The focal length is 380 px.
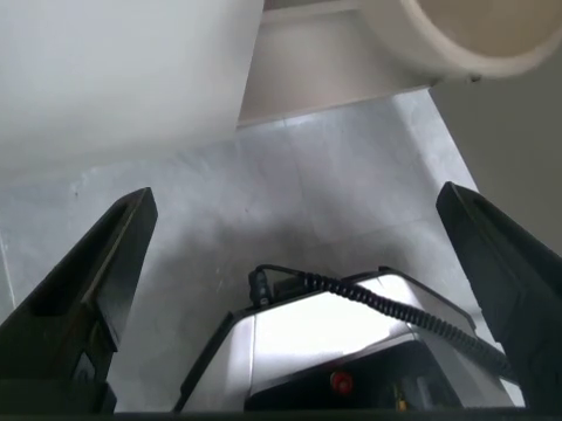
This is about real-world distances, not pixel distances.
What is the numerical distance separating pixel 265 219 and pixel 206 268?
0.15m

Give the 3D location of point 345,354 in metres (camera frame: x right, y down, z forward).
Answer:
(0.086, 0.192, 0.506)

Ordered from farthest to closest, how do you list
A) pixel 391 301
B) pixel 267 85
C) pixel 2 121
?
1. pixel 267 85
2. pixel 391 301
3. pixel 2 121

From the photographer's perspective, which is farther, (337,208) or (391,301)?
(337,208)

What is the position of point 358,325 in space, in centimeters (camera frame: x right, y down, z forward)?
(10.3, 15.3, 50.8)

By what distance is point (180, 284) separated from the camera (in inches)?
27.60

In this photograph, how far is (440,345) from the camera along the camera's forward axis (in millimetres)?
529

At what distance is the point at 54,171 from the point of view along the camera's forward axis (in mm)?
568

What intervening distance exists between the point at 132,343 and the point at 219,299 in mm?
171

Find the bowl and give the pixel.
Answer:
(488, 34)

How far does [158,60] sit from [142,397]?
23.09 inches

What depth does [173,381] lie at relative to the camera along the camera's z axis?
2.227 feet

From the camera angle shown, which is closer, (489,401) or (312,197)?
(489,401)

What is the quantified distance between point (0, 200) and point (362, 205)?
67.5 cm

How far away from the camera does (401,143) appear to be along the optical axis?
2.742 ft

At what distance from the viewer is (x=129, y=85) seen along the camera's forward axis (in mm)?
372

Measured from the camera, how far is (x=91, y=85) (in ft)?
1.16

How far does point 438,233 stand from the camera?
2.691ft
